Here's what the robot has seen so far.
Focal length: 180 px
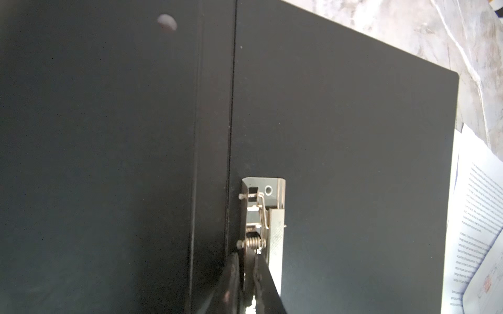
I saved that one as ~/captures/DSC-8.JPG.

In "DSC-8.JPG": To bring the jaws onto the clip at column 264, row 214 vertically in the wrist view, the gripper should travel 23 millimeters up.
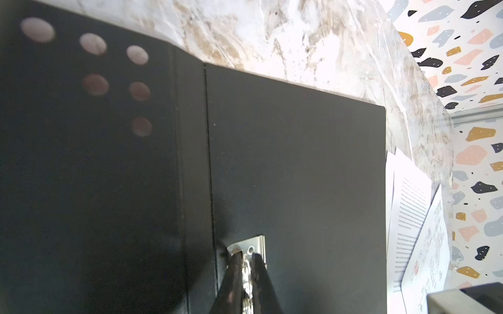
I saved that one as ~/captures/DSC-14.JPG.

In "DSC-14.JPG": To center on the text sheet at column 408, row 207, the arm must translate right.
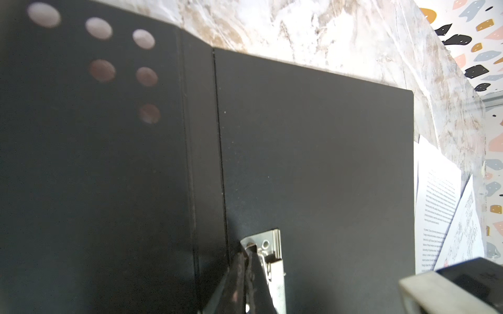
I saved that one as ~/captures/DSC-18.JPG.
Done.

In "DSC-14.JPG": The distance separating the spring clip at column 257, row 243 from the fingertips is 18 millimeters.
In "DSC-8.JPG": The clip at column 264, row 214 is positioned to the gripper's right.
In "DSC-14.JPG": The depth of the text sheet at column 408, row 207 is 292 millimeters.
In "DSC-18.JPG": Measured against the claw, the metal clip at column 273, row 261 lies right.
